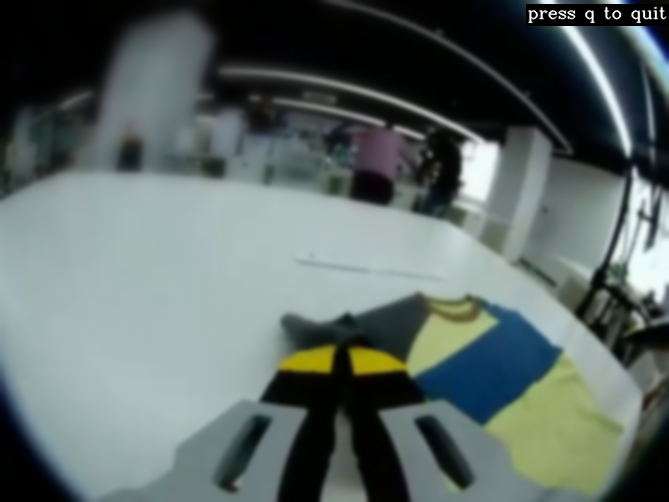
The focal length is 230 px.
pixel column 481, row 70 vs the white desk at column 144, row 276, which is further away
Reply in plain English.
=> Pixel column 481, row 70 is more distant.
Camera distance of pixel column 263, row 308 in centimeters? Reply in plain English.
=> Roughly 25 centimeters from the viewpoint.
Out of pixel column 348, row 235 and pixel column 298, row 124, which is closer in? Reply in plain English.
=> It looks like pixel column 348, row 235 is nearer.
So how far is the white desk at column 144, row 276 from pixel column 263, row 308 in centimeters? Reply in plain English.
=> Estimated: 18 centimeters.
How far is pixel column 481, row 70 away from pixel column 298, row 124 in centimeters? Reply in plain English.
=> ~483 centimeters
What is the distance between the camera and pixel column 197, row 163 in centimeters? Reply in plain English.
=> Approximately 244 centimeters.
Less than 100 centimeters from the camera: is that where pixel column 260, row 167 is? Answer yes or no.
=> No
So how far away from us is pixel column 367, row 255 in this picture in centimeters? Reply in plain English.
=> About 46 centimeters.
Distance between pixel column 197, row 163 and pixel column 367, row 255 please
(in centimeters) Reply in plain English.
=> Somewhere around 291 centimeters.
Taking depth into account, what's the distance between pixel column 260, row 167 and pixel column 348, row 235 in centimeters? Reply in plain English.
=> The distance is about 184 centimeters.
